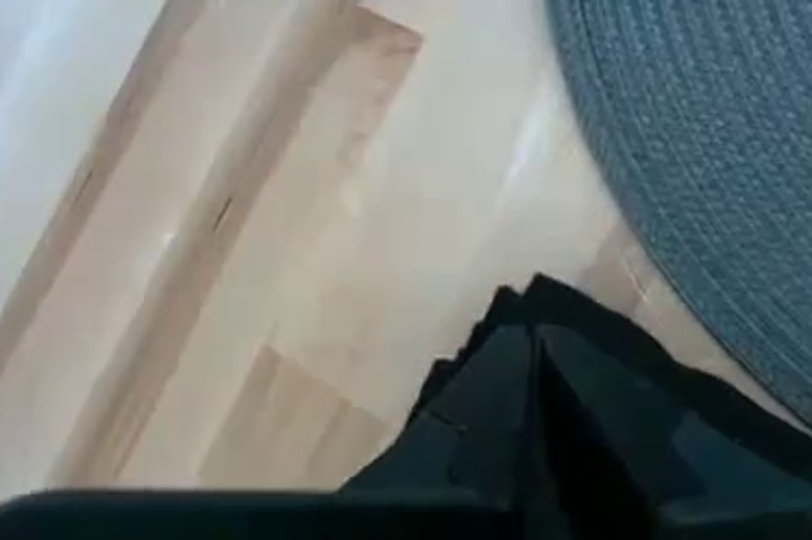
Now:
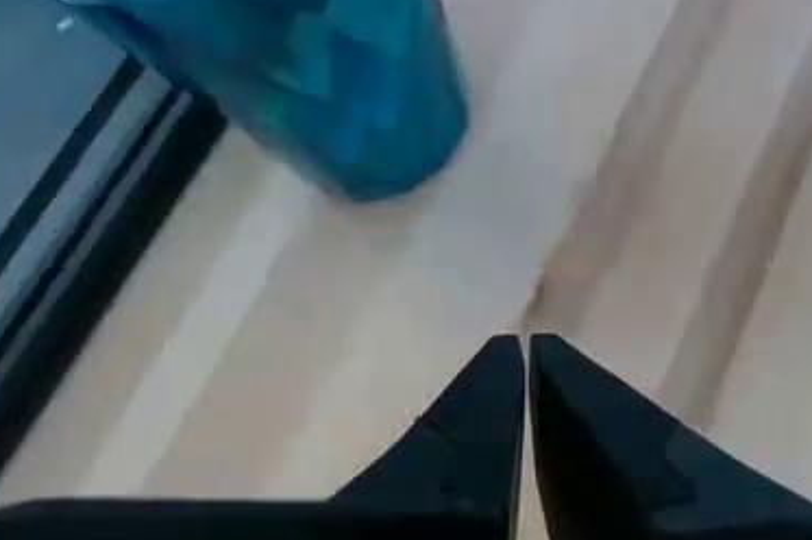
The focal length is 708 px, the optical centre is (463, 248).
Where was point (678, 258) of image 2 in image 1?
out of view
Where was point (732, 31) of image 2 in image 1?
out of view
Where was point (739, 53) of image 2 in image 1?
out of view
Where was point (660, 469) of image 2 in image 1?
on the gripper
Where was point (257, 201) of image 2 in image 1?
out of view
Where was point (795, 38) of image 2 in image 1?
out of view
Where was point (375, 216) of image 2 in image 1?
out of view
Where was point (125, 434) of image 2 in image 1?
out of view
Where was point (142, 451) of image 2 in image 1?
out of view
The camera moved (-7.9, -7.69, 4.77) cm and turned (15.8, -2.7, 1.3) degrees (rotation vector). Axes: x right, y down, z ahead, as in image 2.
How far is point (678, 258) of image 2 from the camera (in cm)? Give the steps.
Match in image 1: out of view, so can't triangulate
Depth: about 20.0 cm
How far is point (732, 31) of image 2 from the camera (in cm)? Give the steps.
Match in image 1: out of view, so can't triangulate
Depth: about 22.3 cm
